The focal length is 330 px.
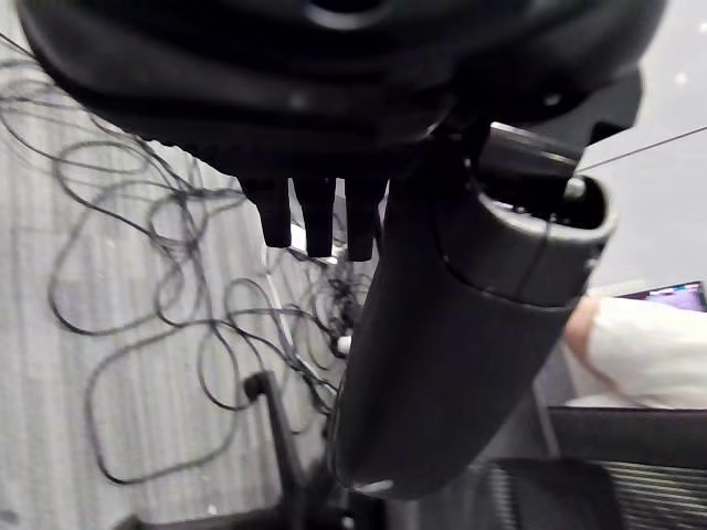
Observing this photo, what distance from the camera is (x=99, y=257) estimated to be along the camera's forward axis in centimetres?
74.3

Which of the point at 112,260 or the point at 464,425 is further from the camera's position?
the point at 112,260

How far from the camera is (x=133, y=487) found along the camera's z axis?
67.1cm

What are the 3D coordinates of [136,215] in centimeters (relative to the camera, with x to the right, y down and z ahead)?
(-57.6, -16.3, 83.9)

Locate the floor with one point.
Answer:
[133,336]

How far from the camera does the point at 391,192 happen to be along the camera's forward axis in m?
0.083

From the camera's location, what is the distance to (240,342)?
38.64 inches

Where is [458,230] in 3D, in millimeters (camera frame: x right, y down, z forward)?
(17, -10, 64)

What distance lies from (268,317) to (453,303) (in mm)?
1097

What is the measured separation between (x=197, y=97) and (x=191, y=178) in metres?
1.138

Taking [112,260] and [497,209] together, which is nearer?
[497,209]

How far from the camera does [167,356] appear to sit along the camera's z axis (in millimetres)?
799

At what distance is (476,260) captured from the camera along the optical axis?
63 millimetres

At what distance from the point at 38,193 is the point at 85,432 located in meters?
0.487

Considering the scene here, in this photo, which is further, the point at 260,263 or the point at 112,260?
the point at 260,263

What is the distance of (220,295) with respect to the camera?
975mm

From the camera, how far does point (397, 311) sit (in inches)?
3.42

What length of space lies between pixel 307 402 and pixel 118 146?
0.913 m
